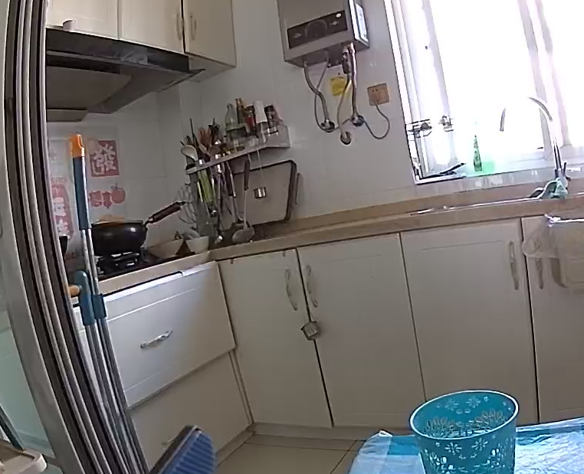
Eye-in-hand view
How far off is the spot at pixel (381,304) from whoever took this picture, in centimeters? Answer in a sentence. -> The estimated depth of the spot at pixel (381,304) from the camera is 146 cm.
What's the 3D distance the spot at pixel (350,459) to the spot at pixel (412,368), in centimeters? Answer in a sentence. -> The distance of the spot at pixel (350,459) from the spot at pixel (412,368) is about 39 cm.
Which is farther away in this picture, the spot at pixel (259,161) or the spot at pixel (384,292)? Answer in a sentence. -> Checking the spot at pixel (259,161) against the spot at pixel (384,292), the farther from the camera turns out to be the spot at pixel (259,161).
For this image, determine the depth of the spot at pixel (567,201). Answer in centimeters. Answer in a sentence. -> The spot at pixel (567,201) appears at a camera distance of 112 cm.
From the camera, how far is the spot at pixel (467,99), in centimeters? Answer in a sentence. -> The spot at pixel (467,99) is at a depth of 182 cm.
Distance of the spot at pixel (350,459) from camera < 200 cm? (Y/N) -> Y
the depth at the spot at pixel (412,368), in centimeters? Answer in a sentence. -> In camera coordinates, the spot at pixel (412,368) has a depth of 143 cm.
Tell me how far it is between the spot at pixel (467,99) and the spot at pixel (259,161). Answer in centimeters. Answer in a sentence. -> The Euclidean distance from the spot at pixel (467,99) to the spot at pixel (259,161) measures 97 cm.
